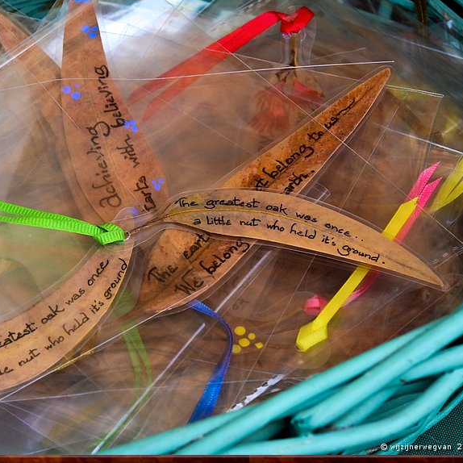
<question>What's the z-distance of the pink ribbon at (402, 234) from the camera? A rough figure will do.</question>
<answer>about 17 inches</answer>
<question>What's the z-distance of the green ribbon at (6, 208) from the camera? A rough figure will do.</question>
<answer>about 17 inches</answer>
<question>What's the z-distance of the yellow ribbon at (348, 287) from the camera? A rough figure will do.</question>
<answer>about 17 inches</answer>
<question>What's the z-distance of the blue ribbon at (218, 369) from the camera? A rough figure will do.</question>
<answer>about 17 inches</answer>
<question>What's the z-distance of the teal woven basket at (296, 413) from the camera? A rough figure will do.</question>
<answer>about 16 inches</answer>
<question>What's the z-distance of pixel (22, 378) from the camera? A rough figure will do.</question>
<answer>about 16 inches</answer>
